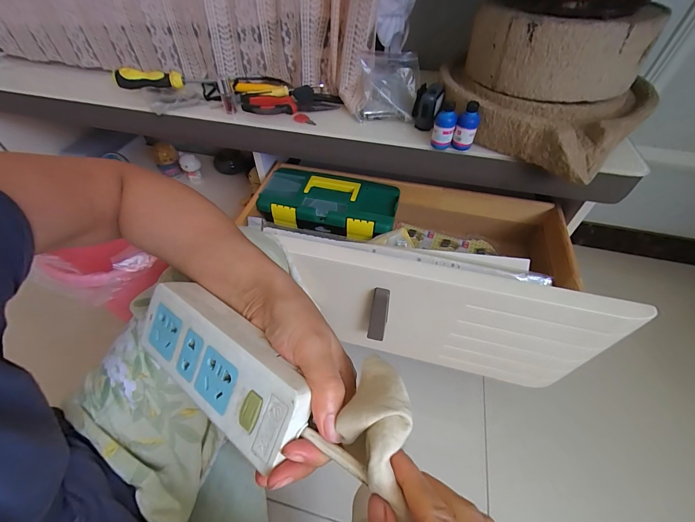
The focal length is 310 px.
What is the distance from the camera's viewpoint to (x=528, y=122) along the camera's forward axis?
387 mm

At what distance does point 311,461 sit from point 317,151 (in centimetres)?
44.0

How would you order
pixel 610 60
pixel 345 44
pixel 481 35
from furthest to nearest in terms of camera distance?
pixel 345 44
pixel 481 35
pixel 610 60

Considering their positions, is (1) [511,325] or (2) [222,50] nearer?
(1) [511,325]

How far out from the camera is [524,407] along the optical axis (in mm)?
1180

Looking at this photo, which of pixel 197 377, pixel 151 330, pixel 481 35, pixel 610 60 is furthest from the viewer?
pixel 481 35

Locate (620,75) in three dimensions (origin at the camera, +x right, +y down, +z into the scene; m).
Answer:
(0.336, -0.227, 0.375)

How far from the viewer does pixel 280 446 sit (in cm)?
17.6

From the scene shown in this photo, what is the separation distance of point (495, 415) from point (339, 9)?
1.415 m

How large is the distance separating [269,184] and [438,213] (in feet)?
1.111

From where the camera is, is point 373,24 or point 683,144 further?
point 683,144

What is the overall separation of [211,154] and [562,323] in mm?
941

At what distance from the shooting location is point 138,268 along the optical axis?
0.481 m

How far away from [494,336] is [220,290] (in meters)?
0.367

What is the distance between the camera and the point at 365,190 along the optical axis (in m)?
0.577

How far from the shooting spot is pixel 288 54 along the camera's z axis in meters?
0.512

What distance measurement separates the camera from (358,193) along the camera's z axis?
1.853 feet

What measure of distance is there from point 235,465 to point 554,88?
0.687 m

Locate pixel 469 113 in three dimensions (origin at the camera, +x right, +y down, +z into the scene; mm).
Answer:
(163, -197, 408)

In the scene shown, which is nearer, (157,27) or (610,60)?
(610,60)

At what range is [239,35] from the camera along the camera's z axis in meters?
0.505

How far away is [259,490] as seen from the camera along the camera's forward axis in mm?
459

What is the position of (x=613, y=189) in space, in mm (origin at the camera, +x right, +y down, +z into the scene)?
(373, -99, 428)
